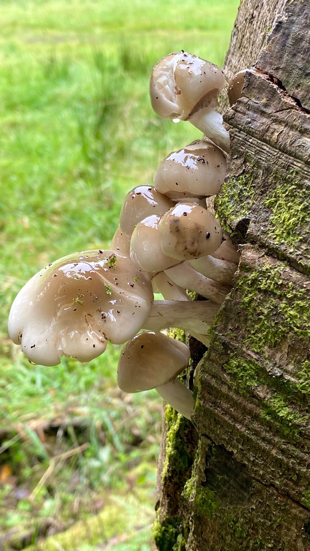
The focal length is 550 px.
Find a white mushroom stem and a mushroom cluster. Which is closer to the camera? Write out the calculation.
White mushroom stem: pixel (181, 315), depth ≈ 28.1 cm
Mushroom cluster: pixel (146, 256), depth ≈ 24.9 cm
Depths: 24.9 < 28.1
Answer: mushroom cluster
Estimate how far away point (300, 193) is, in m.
0.223
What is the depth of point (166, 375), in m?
0.301
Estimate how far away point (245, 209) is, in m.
0.236
